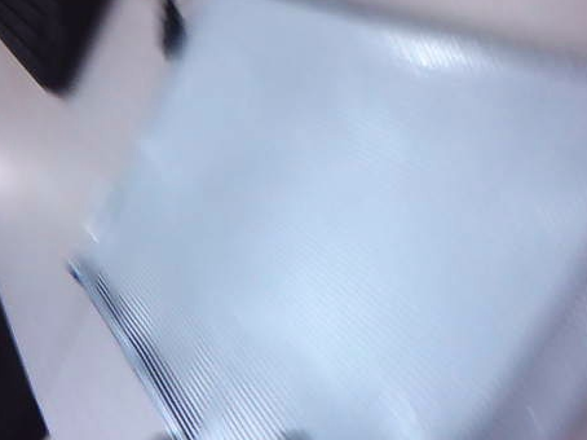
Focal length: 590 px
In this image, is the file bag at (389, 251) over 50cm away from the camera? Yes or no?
no
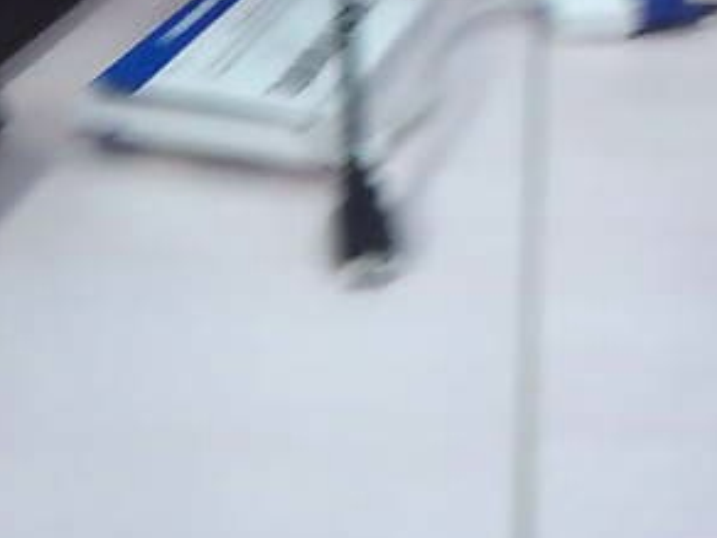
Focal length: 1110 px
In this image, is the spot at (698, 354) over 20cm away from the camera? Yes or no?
yes
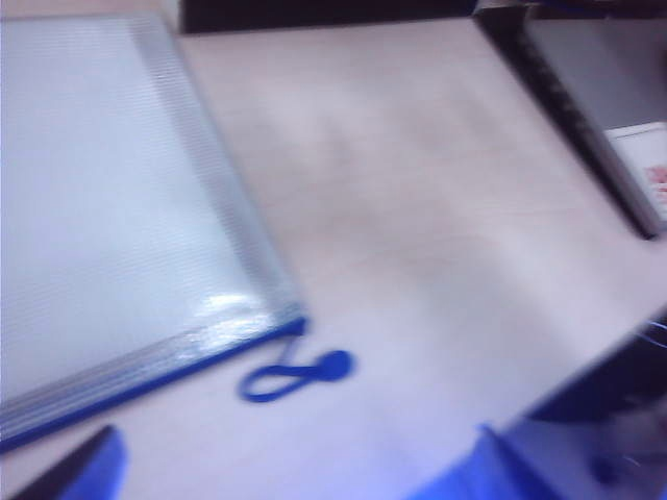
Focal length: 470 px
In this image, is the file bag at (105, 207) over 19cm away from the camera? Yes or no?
yes
